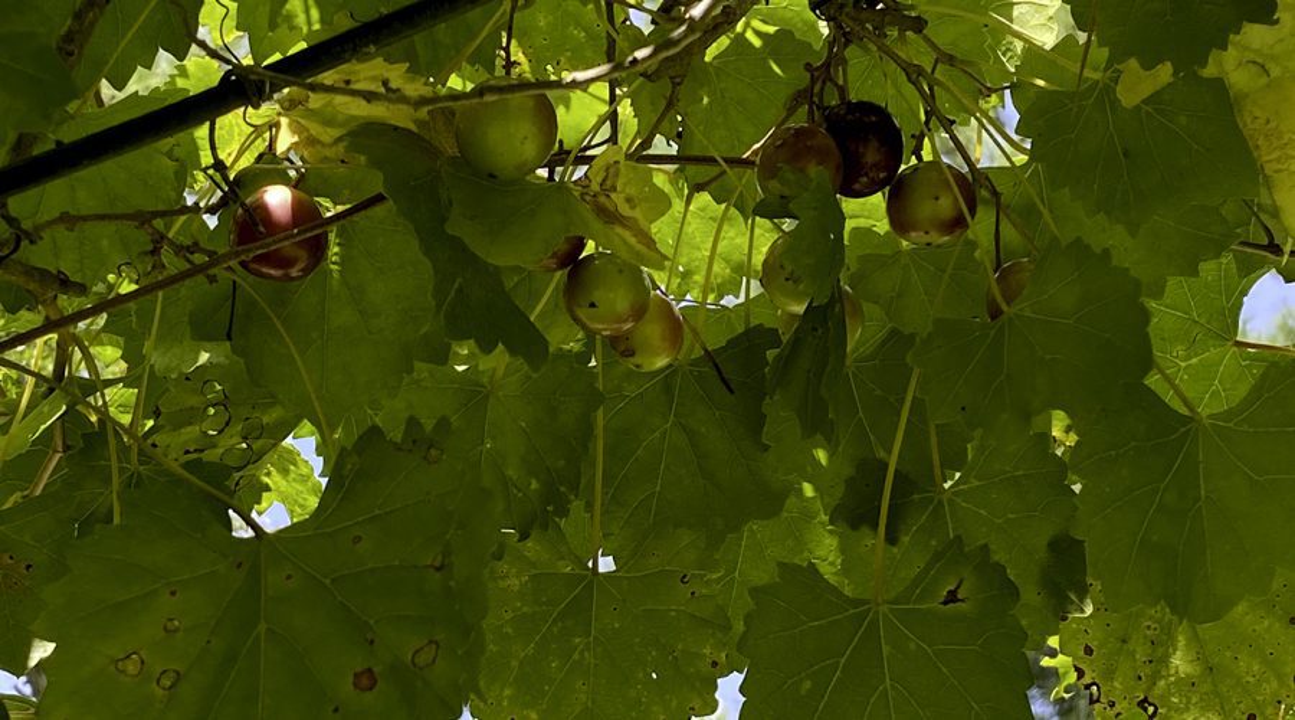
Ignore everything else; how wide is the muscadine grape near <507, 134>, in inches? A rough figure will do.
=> 1
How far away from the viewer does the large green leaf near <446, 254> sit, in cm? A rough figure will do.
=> 51
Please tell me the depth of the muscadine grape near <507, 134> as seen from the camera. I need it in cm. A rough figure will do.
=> 52
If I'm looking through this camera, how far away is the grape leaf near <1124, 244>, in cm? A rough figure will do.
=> 60
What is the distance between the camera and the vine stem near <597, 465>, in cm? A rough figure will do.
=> 59
